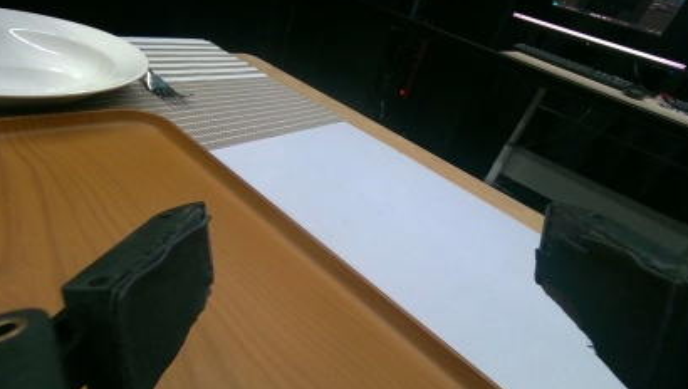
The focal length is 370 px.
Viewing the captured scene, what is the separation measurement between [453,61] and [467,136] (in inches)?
13.70

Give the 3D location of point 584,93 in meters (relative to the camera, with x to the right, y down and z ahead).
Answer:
(0.686, -0.289, 1.031)

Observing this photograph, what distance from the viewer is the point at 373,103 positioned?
6.115 feet

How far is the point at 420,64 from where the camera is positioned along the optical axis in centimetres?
174.4

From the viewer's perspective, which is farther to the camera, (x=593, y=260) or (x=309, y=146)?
(x=309, y=146)

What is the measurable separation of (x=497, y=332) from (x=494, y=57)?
1034 millimetres

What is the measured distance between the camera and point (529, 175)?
162.5 cm

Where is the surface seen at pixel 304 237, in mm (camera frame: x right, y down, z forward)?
(-27, 29, 249)

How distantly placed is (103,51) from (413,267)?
38.0cm

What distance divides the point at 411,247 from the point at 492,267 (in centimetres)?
7.2

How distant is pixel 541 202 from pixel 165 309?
1855 mm

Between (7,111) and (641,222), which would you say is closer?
(7,111)

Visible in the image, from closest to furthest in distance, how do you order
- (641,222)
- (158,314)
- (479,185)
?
(158,314) < (479,185) < (641,222)

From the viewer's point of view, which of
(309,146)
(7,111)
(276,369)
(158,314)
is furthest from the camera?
(309,146)

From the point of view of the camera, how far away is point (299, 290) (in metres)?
0.219

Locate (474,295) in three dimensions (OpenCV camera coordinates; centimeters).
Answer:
(9.5, 7.4, 26.7)

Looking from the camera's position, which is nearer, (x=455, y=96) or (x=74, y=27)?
(x=74, y=27)

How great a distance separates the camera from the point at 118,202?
23.6 cm

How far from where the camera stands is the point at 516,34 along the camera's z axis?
4.689 feet

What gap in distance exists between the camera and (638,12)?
1246 mm

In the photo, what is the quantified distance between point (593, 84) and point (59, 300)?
1.323 metres

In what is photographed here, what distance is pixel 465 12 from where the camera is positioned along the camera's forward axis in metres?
1.441

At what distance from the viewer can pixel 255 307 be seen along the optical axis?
20.0cm
